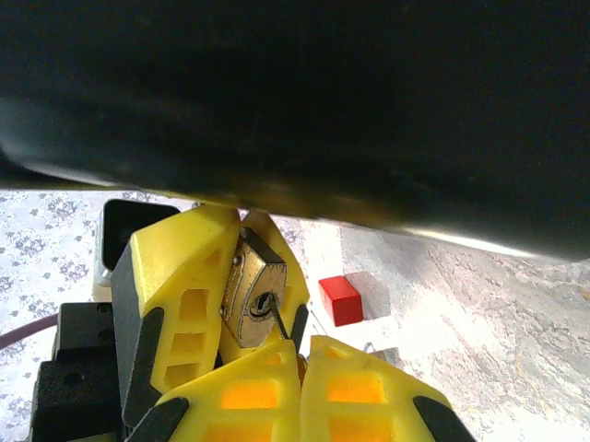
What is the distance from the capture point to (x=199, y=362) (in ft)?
0.374

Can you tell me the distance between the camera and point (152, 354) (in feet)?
0.343

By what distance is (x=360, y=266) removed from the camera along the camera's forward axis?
33.7 cm

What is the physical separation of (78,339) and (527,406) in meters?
0.179

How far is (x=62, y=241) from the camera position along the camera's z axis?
648 millimetres

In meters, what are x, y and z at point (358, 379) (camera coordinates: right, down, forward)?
(0.012, 0.032, 0.071)

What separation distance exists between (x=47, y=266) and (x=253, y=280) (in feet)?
2.305

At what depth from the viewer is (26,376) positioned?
0.652 metres

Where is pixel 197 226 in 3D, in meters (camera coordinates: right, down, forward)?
(-0.031, 0.002, 0.112)

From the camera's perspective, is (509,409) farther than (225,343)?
Yes

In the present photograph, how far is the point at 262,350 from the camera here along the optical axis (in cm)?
8.3

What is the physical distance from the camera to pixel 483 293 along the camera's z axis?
160 millimetres

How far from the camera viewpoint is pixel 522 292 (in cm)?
13.6

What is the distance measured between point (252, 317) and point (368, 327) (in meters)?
0.263

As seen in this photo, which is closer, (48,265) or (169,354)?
(169,354)

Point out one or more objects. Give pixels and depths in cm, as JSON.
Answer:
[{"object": "small red block", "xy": [340, 299], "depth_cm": 35.0}, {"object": "tiny brass padlock", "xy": [249, 293], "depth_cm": 10.2}]

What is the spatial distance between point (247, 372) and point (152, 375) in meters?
0.049

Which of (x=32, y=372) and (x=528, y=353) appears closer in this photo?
(x=528, y=353)
